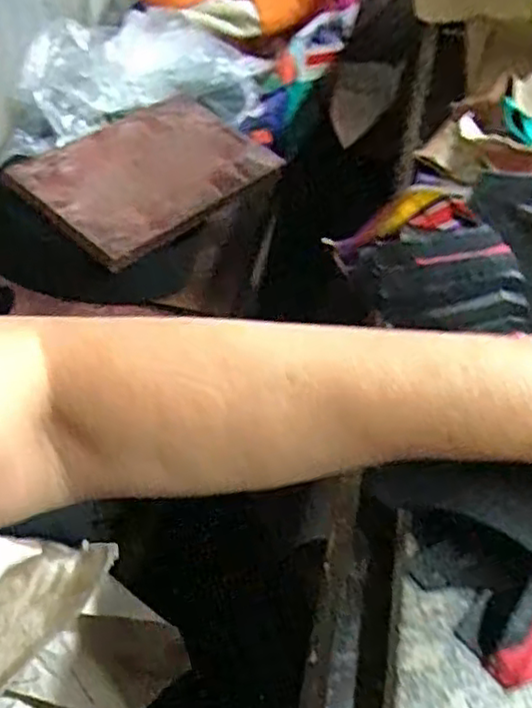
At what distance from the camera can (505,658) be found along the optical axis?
30.5cm

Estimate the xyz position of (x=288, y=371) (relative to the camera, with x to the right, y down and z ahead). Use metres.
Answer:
(0.007, 0.008, 0.272)

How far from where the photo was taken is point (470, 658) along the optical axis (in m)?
0.312

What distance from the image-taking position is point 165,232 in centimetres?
77.2

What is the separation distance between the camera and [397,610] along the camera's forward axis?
12.84 inches

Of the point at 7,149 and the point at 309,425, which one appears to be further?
the point at 7,149

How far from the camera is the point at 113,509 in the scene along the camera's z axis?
2.008 feet

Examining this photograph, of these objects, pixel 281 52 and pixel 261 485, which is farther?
pixel 281 52

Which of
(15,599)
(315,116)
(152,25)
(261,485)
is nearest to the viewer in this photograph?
(261,485)

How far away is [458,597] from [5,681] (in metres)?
0.365

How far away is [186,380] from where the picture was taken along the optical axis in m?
0.264

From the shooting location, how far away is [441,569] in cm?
33.9

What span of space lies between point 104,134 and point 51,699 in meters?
0.635

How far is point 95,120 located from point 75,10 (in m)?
0.219

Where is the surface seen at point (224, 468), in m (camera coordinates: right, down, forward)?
(-0.018, 0.049, 0.287)

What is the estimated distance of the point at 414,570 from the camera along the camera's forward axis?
336mm

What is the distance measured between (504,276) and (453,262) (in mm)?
27

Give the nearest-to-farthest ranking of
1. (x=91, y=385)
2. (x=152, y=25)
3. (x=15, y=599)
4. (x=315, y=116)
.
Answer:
(x=91, y=385)
(x=15, y=599)
(x=152, y=25)
(x=315, y=116)

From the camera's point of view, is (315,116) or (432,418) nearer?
(432,418)

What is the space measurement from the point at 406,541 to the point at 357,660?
0.208ft

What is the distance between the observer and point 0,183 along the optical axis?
0.784m

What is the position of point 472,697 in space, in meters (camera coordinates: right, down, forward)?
(0.091, 0.153, 0.300)

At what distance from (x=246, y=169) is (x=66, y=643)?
56.5 centimetres
